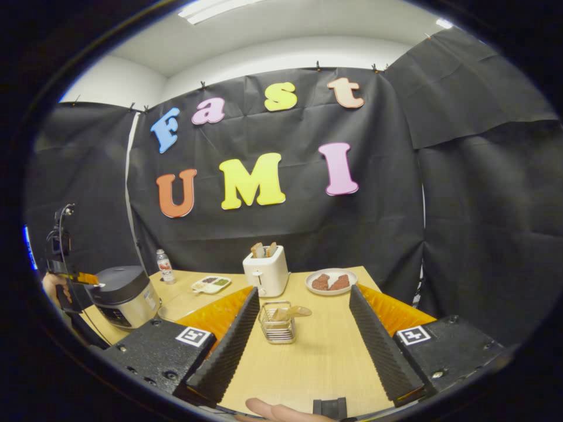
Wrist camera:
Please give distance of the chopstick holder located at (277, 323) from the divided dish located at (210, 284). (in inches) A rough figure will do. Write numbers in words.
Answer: twenty inches
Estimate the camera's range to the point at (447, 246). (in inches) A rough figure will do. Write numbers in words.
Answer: twenty-four inches
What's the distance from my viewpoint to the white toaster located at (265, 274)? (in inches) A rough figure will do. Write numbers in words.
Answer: twenty-four inches
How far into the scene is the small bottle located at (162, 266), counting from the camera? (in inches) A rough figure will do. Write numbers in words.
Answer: thirty inches
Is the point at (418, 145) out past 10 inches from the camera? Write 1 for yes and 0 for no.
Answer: 1
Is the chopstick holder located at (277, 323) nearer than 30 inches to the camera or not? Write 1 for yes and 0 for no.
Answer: 1
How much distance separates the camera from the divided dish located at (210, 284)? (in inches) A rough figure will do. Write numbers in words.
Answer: thirty inches
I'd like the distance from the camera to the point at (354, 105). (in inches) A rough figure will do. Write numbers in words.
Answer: thirty-six inches
